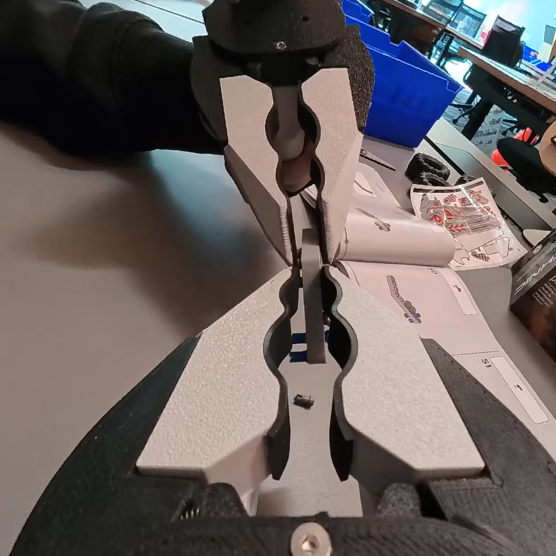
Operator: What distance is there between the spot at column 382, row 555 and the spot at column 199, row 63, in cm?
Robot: Roughly 21.2cm.
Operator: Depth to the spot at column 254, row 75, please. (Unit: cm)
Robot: It's about 18.7cm away.
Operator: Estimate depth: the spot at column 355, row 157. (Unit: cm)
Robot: 16.7cm from the camera.
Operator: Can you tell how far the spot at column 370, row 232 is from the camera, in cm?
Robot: About 29.2cm from the camera.
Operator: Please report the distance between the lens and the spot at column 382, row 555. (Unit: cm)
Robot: Close to 4.5cm.
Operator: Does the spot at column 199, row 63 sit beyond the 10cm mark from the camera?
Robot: yes
